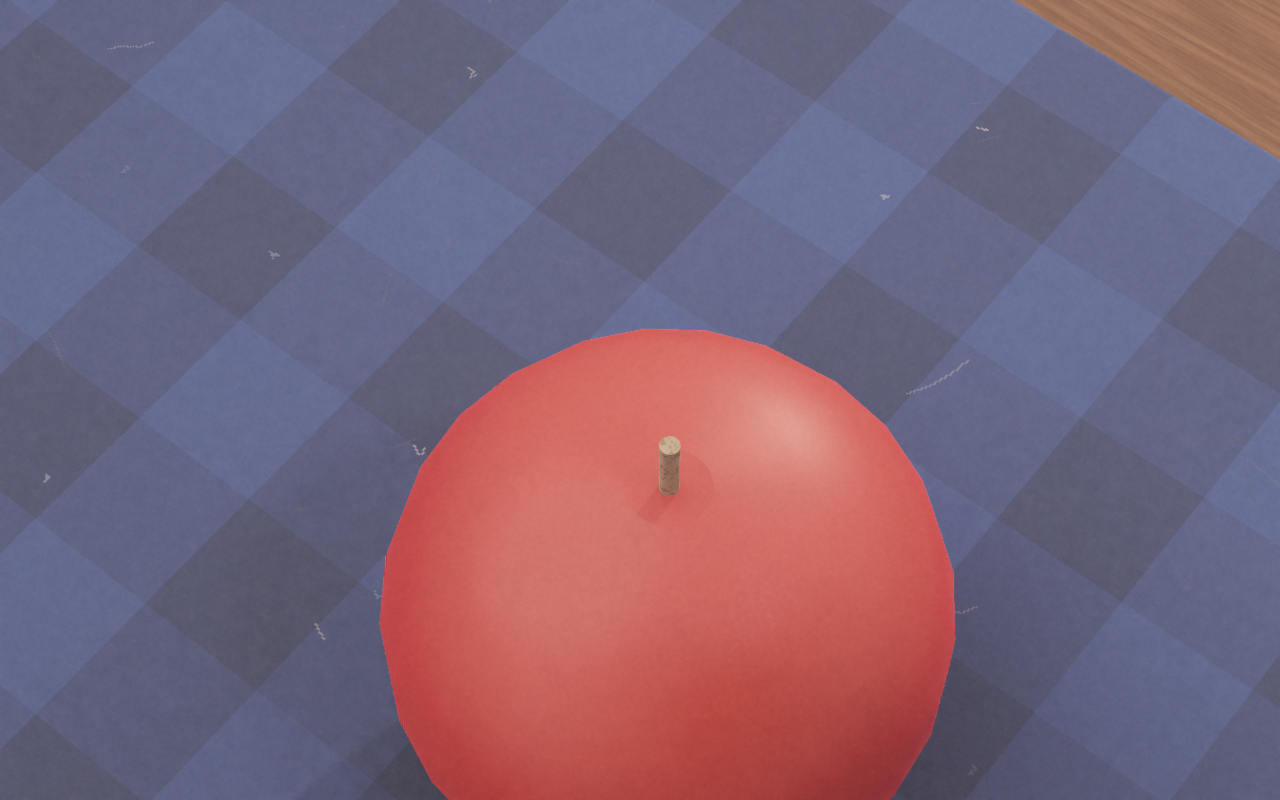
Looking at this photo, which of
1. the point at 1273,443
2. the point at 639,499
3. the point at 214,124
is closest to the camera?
the point at 639,499

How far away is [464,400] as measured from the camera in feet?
1.360

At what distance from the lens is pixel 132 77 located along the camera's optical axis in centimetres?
44.5

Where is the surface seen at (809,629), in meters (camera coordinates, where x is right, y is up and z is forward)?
(0.020, -0.027, 0.326)

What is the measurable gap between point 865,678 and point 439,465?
60 millimetres

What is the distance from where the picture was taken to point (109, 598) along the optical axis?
39.8 centimetres

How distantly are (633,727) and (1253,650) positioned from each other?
113 mm

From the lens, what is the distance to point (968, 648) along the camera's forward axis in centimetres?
39.3

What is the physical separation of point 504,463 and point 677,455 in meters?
0.026

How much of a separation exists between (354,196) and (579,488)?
118 mm

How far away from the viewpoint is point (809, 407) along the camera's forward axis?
1.119 ft

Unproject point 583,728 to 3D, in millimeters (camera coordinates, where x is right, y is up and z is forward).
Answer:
(-7, -39, 325)

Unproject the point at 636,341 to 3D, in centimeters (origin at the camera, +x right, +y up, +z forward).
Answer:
(0.0, 0.7, 34.9)

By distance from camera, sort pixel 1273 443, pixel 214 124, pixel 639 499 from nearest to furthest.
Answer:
pixel 639 499, pixel 1273 443, pixel 214 124

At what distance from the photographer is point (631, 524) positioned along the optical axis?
1.071ft

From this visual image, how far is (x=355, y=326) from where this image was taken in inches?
16.58

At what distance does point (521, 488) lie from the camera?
13.09 inches

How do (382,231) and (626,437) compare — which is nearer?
(626,437)

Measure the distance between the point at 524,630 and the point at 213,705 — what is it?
0.080 m

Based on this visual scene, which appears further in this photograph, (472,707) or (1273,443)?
(1273,443)

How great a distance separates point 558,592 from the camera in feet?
1.067

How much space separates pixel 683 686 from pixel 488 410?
0.047 metres

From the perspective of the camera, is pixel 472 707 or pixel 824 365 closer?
pixel 472 707
